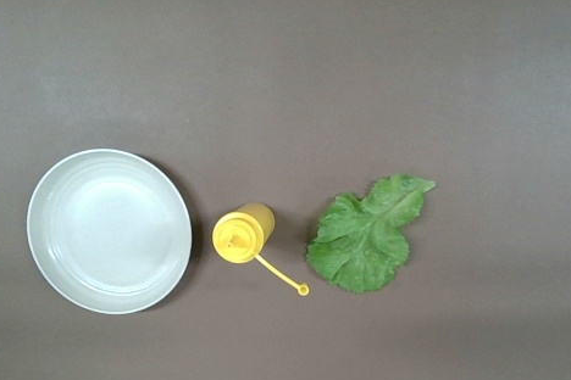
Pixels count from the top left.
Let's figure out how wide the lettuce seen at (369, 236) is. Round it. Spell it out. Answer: Ten centimetres.
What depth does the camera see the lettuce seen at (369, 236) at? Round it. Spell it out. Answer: Fifty-seven centimetres.
